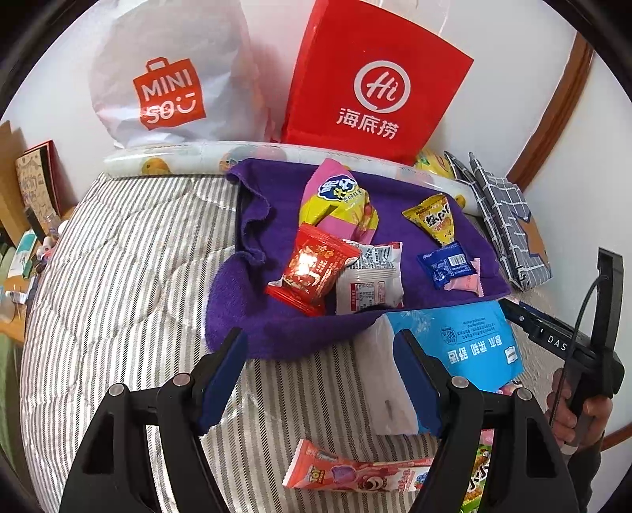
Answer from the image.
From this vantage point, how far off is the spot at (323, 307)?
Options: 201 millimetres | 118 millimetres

201 millimetres

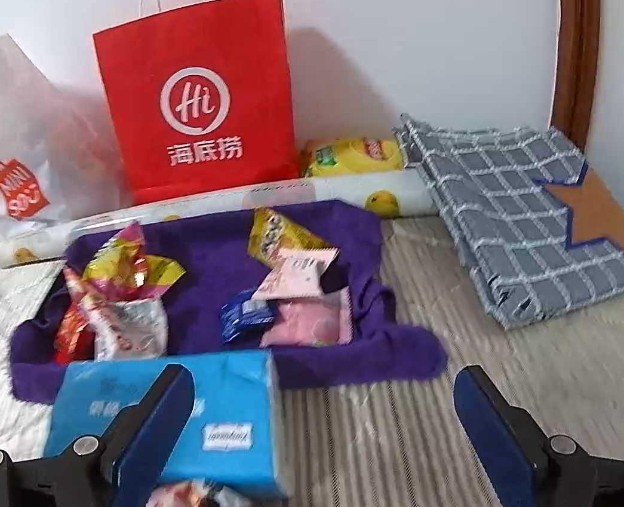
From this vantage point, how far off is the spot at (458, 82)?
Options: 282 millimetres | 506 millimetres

506 millimetres

